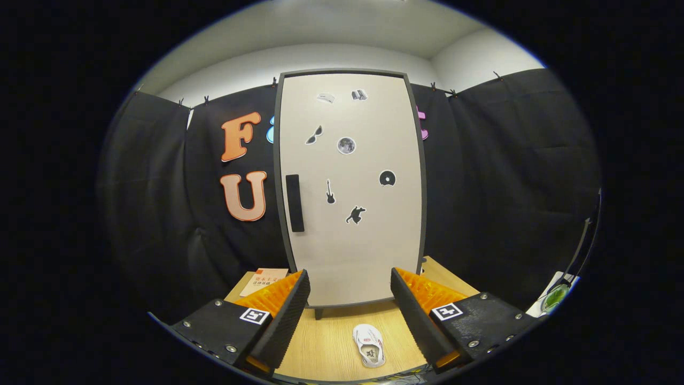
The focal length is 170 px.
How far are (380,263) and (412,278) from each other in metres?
0.342

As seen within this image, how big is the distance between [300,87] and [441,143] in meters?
1.038

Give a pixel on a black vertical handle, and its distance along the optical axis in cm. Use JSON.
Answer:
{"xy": [294, 202], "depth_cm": 36.0}

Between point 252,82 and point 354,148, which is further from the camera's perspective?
point 252,82

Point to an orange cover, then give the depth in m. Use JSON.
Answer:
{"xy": [263, 280], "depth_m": 0.586}

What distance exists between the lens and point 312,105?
1.187ft

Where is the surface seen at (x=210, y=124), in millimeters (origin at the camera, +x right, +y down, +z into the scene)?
(-892, -557, 772)

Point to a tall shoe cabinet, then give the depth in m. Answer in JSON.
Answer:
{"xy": [349, 187], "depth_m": 0.396}

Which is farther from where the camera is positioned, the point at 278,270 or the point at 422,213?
the point at 278,270

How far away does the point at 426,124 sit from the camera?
1.016 metres

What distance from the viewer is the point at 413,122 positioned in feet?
1.269

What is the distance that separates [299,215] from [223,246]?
903mm

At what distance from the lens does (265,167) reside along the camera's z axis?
0.836 metres

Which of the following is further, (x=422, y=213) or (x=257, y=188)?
(x=257, y=188)

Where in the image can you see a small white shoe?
(369, 346)

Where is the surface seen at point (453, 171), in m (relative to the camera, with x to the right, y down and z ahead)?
(0.747, -0.221, 1.053)

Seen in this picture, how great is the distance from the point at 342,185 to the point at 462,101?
130.4 centimetres

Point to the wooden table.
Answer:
(326, 342)

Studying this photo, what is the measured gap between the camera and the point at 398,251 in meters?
0.432

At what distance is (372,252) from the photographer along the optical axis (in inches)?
16.77

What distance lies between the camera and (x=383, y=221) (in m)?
0.415

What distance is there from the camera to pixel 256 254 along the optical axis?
35.78 inches
